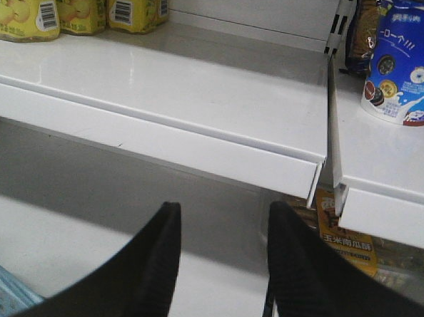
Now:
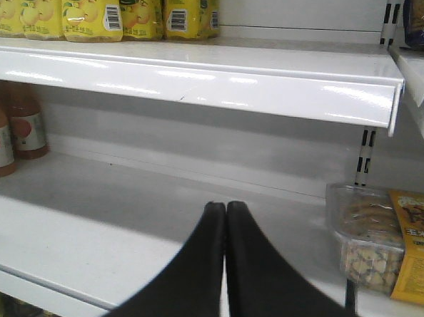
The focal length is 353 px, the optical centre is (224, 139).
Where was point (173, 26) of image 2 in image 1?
[117, 17]
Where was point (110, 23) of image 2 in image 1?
[45, 22]
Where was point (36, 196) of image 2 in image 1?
out of view
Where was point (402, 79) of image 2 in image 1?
[324, 154]
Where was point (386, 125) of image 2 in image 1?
[306, 198]
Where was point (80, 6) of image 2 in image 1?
[9, 3]
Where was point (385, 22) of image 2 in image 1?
[332, 32]
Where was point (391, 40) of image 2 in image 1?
[335, 50]
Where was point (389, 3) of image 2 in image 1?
[337, 14]
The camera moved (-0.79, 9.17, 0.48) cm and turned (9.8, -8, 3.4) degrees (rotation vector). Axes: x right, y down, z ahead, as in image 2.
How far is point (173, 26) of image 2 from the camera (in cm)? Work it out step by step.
In image 1: (117, 17)
Lens distortion: small
With the camera's turn undone = (117, 17) rotated by (-9.8, 8, -3.4) degrees = (167, 89)
Shift in y = 89 − 26 = 63 px
Pixels from centre = 89 − 139 = -50 px
Depth = (focal length × move down − pixels from centre × move ahead) ÷ shift = (353 × 9.17 − (-50) × 0.48) ÷ 63 = (3237.01 − (-24)) ÷ 63 = 3261.01 ÷ 63 = 51.8 cm
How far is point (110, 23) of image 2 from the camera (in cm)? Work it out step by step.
In image 1: (45, 22)
Lens distortion: small
With the camera's turn undone = (45, 22) rotated by (-9.8, 8, -3.4) degrees = (104, 99)
Shift in y = 99 − 23 = 76 px
Pixels from centre = 99 − 139 = -40 px
Depth = (focal length × move down − pixels from centre × move ahead) ÷ shift = (353 × 9.17 − (-40) × 0.48) ÷ 76 = (3237.01 − (-19.2)) ÷ 76 = 3256.21 ÷ 76 = 42.8 cm
